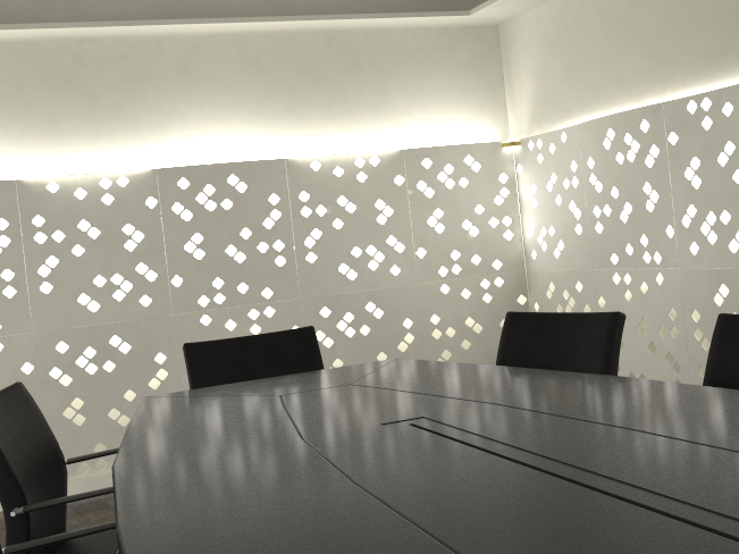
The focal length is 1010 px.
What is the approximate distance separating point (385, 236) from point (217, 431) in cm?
284

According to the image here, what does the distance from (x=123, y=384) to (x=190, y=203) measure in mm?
845

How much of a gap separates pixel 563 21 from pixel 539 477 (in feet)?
11.7

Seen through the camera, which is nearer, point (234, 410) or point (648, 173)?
point (234, 410)

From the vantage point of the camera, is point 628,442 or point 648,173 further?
point 648,173

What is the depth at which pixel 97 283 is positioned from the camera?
447cm

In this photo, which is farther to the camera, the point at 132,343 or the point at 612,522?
the point at 132,343

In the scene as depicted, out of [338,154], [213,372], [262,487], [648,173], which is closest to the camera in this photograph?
[262,487]

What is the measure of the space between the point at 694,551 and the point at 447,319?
3870mm

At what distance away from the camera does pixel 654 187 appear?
405 centimetres

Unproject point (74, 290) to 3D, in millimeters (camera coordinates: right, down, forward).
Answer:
(-1266, 56, 4286)

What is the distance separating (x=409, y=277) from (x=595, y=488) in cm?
351

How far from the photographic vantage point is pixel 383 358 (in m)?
4.96

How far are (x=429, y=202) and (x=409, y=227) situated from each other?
164mm

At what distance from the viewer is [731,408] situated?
1.76 meters

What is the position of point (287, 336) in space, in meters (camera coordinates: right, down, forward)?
(-0.25, 0.18, 3.11)

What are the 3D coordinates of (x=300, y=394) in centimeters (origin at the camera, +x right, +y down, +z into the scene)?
(-17, 28, 242)

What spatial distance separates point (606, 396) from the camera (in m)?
1.98

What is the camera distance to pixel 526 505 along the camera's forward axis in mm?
1293

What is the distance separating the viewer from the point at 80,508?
4.24m

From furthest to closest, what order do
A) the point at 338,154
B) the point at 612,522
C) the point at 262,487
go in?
the point at 338,154
the point at 262,487
the point at 612,522

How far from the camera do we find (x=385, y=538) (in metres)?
1.21

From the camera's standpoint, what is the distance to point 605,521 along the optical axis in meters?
1.19
